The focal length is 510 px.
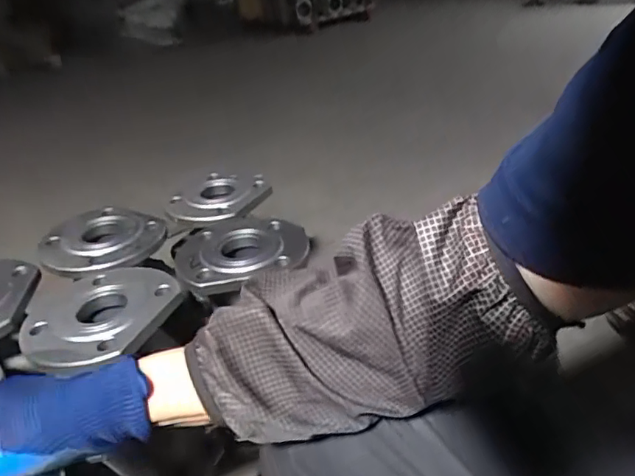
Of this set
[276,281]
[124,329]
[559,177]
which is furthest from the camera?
[124,329]

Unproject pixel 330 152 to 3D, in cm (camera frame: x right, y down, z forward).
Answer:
(3.9, -25.9, 154.5)

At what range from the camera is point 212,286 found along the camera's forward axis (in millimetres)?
569

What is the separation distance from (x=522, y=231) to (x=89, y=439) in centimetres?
27.9

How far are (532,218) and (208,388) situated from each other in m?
0.215

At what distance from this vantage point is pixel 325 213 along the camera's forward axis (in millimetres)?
1612

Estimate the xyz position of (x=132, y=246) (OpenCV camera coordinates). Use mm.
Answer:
(-231, 11, 639)

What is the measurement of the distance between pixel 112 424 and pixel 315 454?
13.2 centimetres

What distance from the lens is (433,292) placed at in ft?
0.900

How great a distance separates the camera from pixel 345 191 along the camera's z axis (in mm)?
1666

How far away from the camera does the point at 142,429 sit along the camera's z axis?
0.323 m

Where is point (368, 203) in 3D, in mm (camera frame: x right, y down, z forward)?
(180, -121, 1801)

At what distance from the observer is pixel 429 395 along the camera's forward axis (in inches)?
12.79

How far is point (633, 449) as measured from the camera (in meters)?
0.336

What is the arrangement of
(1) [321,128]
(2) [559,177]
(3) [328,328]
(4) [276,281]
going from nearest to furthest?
(2) [559,177], (3) [328,328], (4) [276,281], (1) [321,128]

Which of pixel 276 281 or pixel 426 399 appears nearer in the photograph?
pixel 426 399

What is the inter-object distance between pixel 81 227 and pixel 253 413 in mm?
475

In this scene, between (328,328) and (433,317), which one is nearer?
(433,317)

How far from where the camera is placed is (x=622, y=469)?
33.2 centimetres

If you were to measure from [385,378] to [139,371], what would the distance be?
15.3 cm

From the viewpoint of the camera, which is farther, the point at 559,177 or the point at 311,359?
the point at 311,359

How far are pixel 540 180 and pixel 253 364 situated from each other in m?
0.196

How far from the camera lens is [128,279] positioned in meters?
0.582
